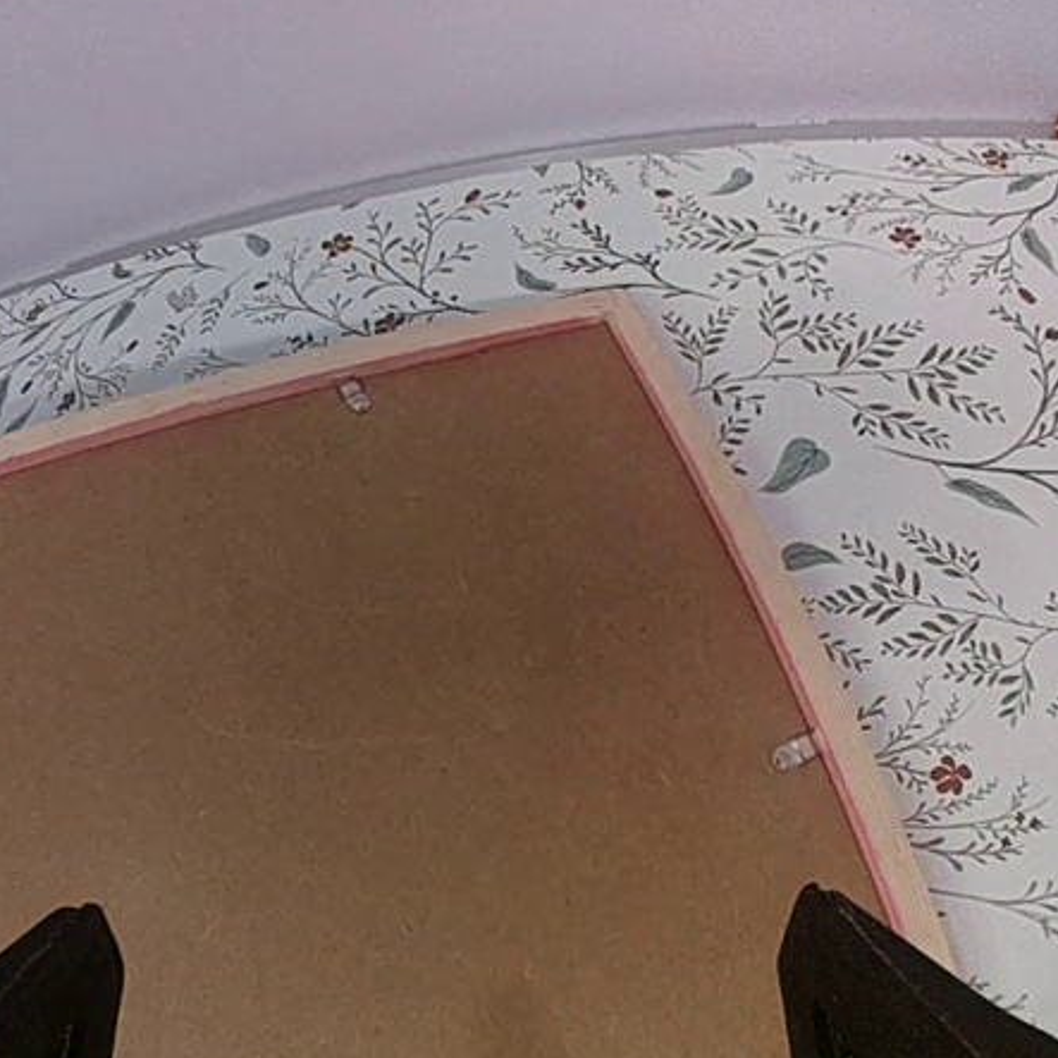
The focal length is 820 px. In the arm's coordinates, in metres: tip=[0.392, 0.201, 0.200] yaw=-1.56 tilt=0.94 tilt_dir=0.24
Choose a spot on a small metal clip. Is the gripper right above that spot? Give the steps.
Small metal clip: pixel (349, 390)
Spot straight below the gripper: (591, 931)
Gap right in the picture ~ -0.078 m
Gap up in the picture ~ 0.204 m
Picture right, in the arm's axes = (cos(yaw), sin(yaw)) = (cos(-1.56), sin(-1.56)) = (0.011, -1.000)
Picture up, in the arm's axes = (-sin(yaw), cos(yaw)) = (1.000, 0.011)
Move = gap right * picture right + gap up * picture up = -0.078 * (0.011, -1.000) + 0.204 * (1.000, 0.011) = (0.203, 0.080) m
Target = tip + move = (0.392, 0.201) + (0.203, 0.080) = (0.595, 0.281) m
Distance to move = sqrt(0.203**2 + 0.080**2) = 0.218 m
Lined up (within 0.02 m)? 0.218 >= 0.02, so no
